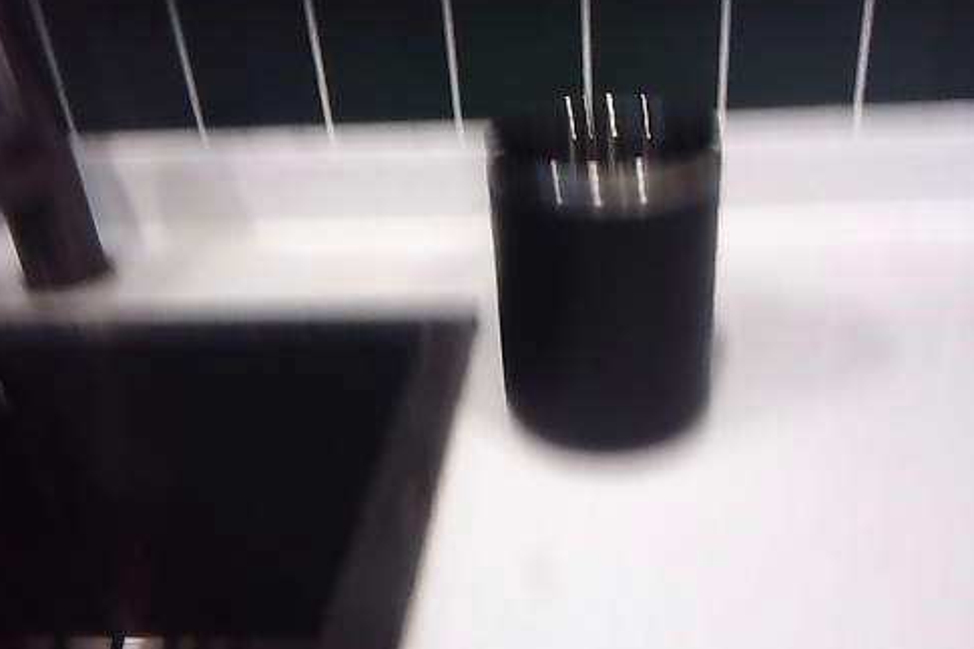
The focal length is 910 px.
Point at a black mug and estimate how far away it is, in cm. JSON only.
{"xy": [605, 191], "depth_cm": 29.4}
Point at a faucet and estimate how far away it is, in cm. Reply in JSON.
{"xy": [11, 161], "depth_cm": 45.1}
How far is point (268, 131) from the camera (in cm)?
54.9
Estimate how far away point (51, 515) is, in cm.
49.9
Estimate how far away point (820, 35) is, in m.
0.509
